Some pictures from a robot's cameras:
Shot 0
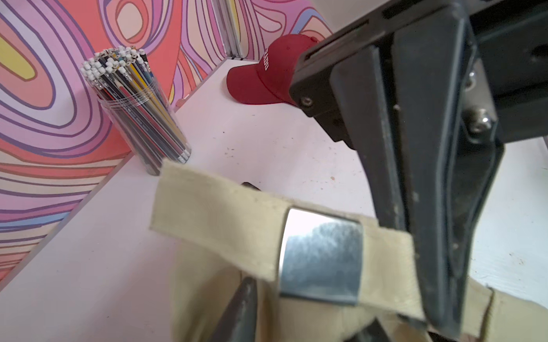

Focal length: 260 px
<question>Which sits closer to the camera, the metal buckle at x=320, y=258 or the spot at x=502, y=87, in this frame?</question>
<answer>metal buckle at x=320, y=258</answer>
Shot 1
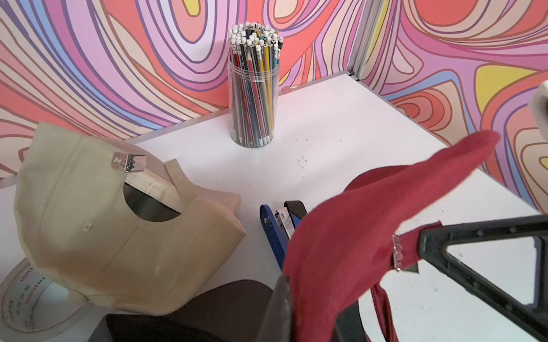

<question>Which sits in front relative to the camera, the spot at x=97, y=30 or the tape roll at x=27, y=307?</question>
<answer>tape roll at x=27, y=307</answer>
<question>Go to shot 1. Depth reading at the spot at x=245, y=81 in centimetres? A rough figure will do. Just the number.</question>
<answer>40</answer>
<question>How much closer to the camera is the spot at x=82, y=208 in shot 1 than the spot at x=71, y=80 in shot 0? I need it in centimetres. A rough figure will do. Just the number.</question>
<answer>16</answer>
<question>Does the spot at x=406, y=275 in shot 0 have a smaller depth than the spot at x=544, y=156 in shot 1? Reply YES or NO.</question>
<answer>YES</answer>
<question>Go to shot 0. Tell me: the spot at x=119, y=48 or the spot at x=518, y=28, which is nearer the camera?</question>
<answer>spot at x=518, y=28</answer>
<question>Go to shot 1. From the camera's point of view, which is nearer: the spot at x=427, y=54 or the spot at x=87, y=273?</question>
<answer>spot at x=87, y=273</answer>
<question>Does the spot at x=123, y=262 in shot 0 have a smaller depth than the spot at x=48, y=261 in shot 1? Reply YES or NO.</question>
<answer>NO</answer>
